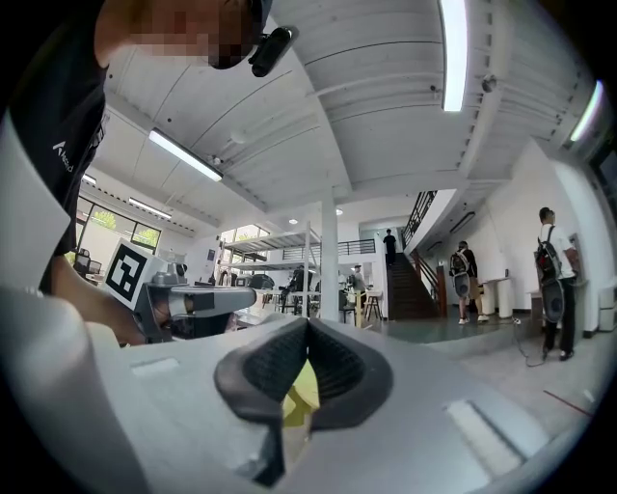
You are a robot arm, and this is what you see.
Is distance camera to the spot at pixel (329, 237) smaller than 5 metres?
yes

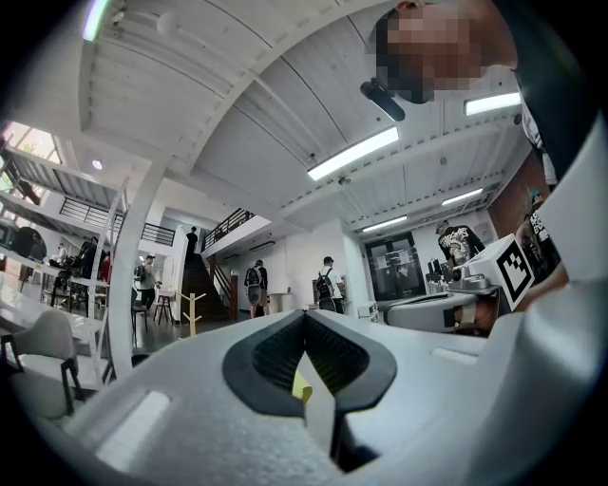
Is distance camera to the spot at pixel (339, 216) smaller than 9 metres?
yes

